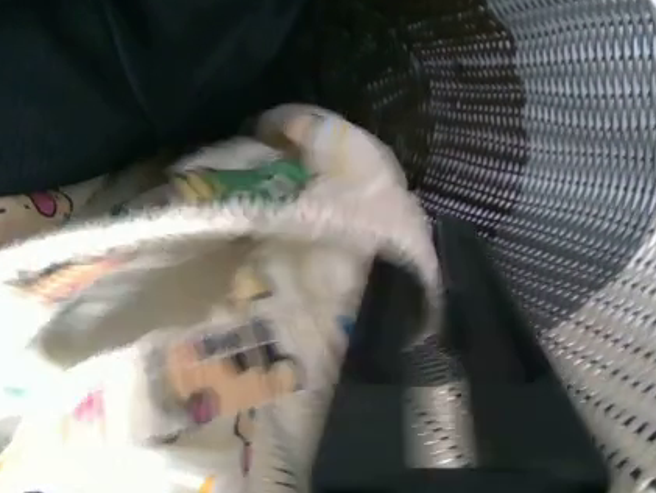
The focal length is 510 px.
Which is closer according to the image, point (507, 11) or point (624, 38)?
point (624, 38)

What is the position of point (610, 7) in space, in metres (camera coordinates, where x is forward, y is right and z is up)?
(0.356, 0.213, 0.182)

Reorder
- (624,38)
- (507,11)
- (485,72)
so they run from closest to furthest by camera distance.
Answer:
1. (624,38)
2. (507,11)
3. (485,72)

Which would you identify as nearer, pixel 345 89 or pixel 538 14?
pixel 538 14

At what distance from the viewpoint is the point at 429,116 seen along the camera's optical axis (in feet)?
1.90

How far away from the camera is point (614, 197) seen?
44.6 cm

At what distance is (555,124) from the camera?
1.553 feet

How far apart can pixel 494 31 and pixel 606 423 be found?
360mm

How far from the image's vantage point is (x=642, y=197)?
0.43 meters

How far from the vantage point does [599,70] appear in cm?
40.4

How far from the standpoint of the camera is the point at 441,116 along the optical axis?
0.57 metres

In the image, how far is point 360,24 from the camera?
53.0 cm

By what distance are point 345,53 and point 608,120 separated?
283mm

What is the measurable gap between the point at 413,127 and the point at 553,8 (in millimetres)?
219

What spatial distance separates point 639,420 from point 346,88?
439 mm

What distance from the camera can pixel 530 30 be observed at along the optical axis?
0.43 meters

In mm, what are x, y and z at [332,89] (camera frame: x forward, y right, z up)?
(570, 6, 177)

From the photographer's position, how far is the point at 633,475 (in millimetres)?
247

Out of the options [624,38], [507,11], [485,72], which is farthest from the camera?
[485,72]

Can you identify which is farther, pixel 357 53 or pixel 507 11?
pixel 357 53

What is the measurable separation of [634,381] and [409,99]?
384 mm

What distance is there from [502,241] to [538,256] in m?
0.05

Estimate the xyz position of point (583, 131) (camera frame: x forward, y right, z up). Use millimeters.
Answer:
(450, 241, 108)
